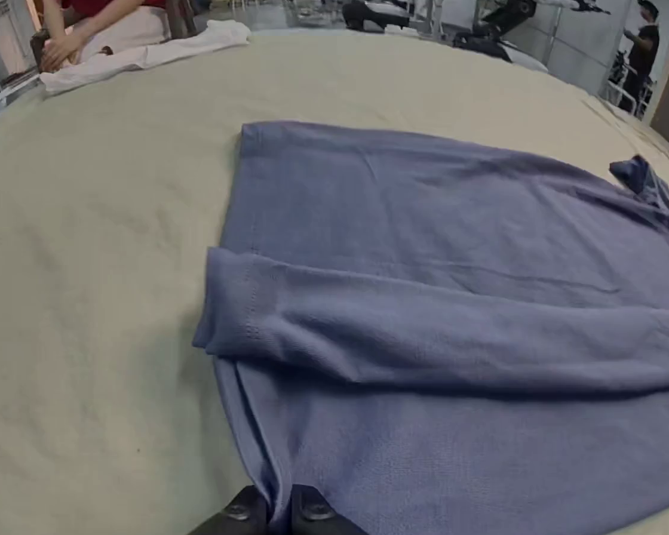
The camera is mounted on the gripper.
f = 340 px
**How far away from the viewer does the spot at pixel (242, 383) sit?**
128mm.

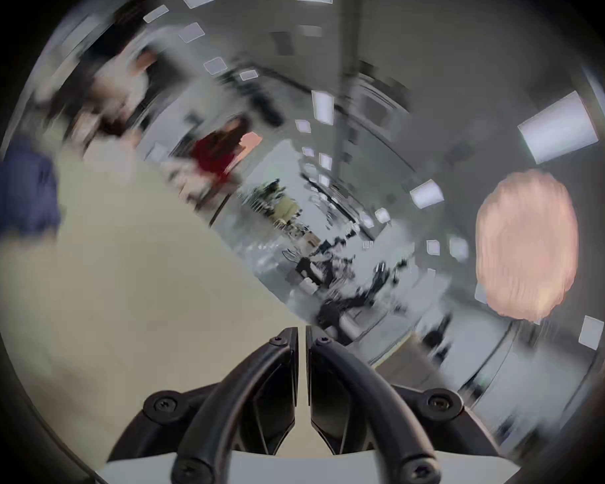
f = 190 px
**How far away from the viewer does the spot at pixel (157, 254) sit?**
447mm.

